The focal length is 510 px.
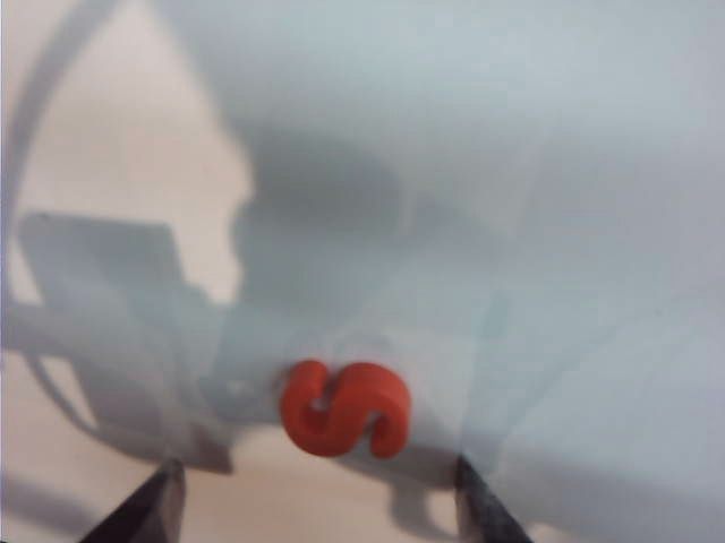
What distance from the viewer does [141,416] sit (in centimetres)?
10.7

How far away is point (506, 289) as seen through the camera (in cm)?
7.7

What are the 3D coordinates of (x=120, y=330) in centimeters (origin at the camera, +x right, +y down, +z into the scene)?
(-4.6, 1.1, 9.5)

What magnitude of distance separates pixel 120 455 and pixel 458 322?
8.4 centimetres

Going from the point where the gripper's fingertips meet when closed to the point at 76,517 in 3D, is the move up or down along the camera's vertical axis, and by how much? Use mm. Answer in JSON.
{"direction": "down", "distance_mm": 27}

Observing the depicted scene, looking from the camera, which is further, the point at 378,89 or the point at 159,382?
the point at 159,382

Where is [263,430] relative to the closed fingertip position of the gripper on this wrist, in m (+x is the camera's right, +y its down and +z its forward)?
(-0.012, -0.005, 0.008)

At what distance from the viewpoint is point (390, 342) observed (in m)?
0.09

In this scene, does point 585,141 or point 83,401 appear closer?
point 585,141

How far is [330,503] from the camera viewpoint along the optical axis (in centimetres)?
11.3

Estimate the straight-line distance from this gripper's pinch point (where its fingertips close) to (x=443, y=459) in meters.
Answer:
0.02

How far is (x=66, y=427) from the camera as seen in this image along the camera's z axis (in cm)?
11.3

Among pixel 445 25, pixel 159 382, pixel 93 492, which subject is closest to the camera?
pixel 445 25

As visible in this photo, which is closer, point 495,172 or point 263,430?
point 495,172

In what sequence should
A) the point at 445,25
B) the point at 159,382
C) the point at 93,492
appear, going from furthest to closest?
1. the point at 93,492
2. the point at 159,382
3. the point at 445,25

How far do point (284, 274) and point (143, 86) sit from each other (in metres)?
0.03

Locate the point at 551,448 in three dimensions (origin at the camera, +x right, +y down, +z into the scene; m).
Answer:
(0.033, 0.032, 0.094)

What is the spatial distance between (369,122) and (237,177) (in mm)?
21

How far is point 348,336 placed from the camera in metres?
0.09

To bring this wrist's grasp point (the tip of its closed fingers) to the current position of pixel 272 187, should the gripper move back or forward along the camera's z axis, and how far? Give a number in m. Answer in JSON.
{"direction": "back", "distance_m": 0.021}

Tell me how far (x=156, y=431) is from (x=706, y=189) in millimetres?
107

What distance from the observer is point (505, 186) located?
6.9cm

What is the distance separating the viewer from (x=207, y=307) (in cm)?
8.9

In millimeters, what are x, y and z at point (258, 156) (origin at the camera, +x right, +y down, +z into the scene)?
(-15, -16, 72)

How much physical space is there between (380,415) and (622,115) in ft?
0.20

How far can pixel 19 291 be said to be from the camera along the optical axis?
0.09 meters

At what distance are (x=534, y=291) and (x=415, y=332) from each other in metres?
0.02
